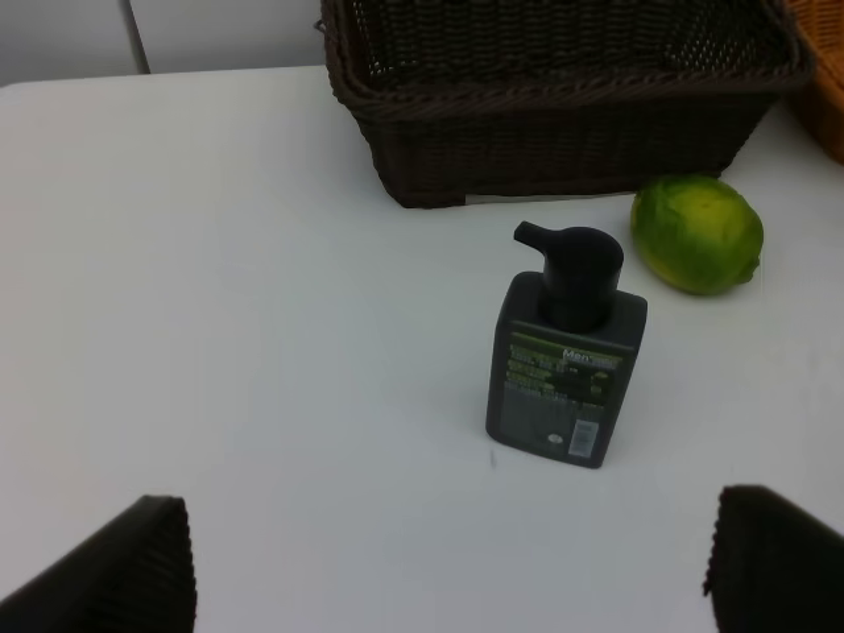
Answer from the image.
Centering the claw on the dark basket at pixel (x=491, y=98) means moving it 34 mm right and 14 mm up.
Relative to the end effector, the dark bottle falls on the right.
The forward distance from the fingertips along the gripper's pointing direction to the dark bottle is 214 mm.
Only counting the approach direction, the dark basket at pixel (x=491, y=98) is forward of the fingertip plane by 368 mm.
